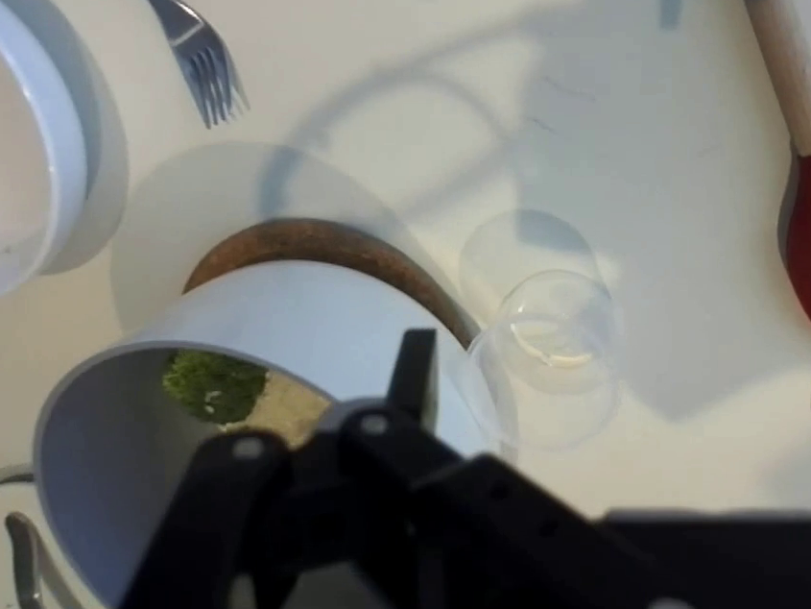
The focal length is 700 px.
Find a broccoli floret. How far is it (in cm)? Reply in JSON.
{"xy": [212, 382], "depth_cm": 37.5}
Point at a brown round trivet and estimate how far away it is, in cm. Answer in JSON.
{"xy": [289, 238], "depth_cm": 37.0}
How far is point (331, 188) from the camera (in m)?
0.365
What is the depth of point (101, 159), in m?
0.388
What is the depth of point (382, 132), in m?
0.348
